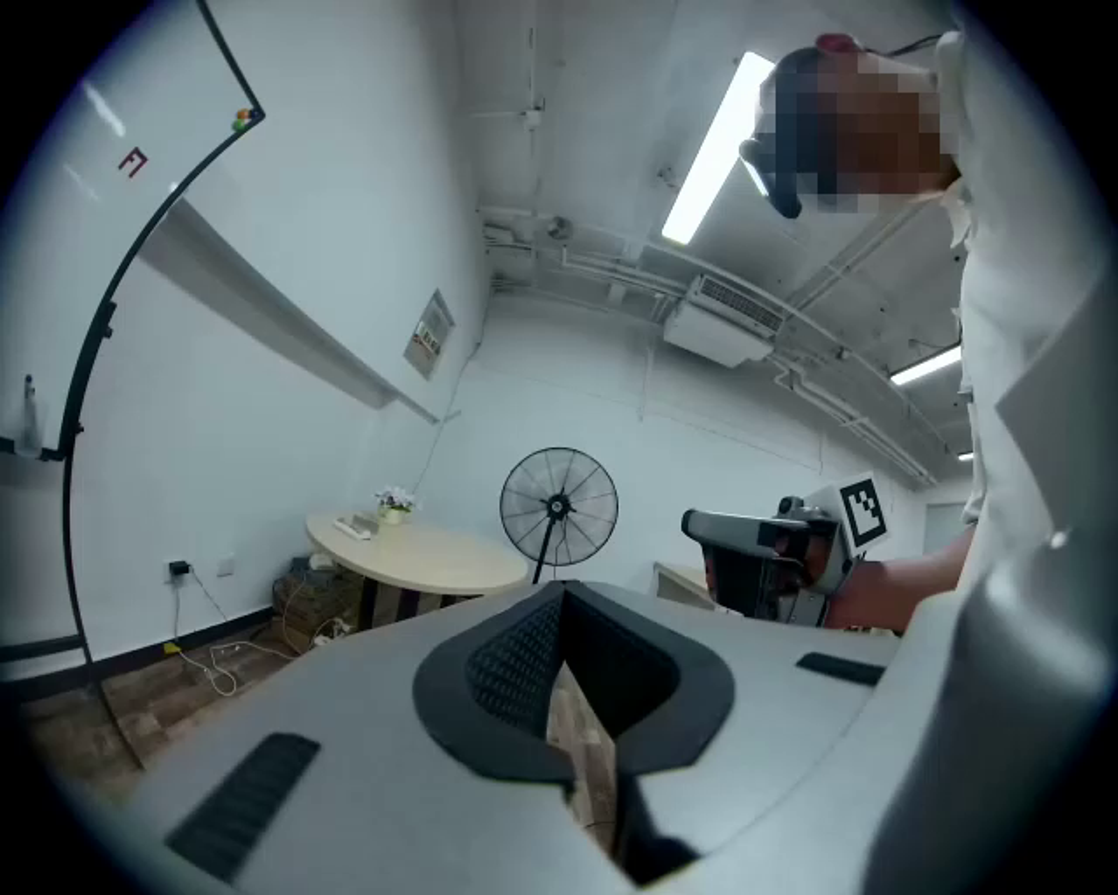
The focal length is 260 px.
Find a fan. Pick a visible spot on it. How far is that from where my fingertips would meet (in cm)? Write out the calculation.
Where the fingertips would meet: at (579, 567), depth ≈ 11.0 cm
Fan: at (561, 490), depth ≈ 175.1 cm
Ahead = object depth - fingertip depth = 175.1 - 11.0 = 164.1 cm
Right of the fingertips ≈ -0.5 cm
Down from the fingertips ≈ 24.0 cm
Distance = sqrt(ahead^2 + right^2 + down^2) = sqrt(164.1^2 + (-0.5)^2 + 24.0^2) = 165.8 cm
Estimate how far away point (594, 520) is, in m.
1.697
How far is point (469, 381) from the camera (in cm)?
246.6
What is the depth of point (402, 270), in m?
1.179
